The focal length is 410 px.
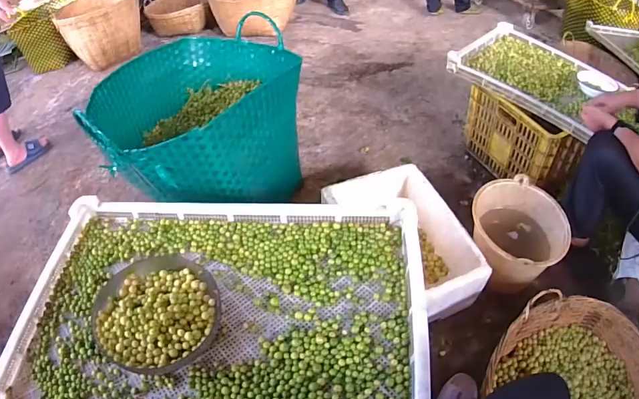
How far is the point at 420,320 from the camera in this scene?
69.0 centimetres

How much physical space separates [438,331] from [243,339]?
60.9 cm

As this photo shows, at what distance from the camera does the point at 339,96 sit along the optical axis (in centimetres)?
186.7

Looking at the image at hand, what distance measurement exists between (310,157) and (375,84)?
2.147ft

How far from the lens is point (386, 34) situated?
96.17 inches

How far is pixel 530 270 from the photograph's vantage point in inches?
38.10

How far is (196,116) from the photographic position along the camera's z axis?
140.6 cm

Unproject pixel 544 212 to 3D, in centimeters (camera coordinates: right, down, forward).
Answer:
(70.6, 3.9, 113.0)

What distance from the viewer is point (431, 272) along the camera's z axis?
1.181 meters

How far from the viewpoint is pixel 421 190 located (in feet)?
4.040

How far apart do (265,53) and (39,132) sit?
4.264ft

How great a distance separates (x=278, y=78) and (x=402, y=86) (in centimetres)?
102.6

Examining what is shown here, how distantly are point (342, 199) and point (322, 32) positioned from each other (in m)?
1.595

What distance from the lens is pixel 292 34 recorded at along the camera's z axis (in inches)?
95.18

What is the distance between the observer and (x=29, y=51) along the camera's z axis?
7.615ft

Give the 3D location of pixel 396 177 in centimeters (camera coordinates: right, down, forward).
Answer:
(24.6, -6.9, 127.9)

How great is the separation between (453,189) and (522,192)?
32.5 centimetres

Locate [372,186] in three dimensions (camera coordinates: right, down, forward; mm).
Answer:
(159, -39, 1220)
